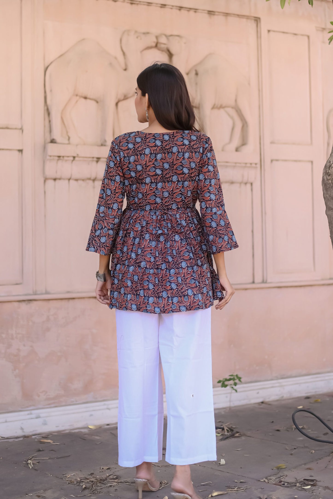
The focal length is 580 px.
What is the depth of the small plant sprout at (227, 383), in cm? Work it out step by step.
Edge pixels: (217, 382), (241, 382)
Physical size ≈ 17.8 cm
Apparent size = 241 − 217 = 24 px
Depth = focal length × physical size / apparent size = 580 × 17.8 / 24 = 430.2 cm
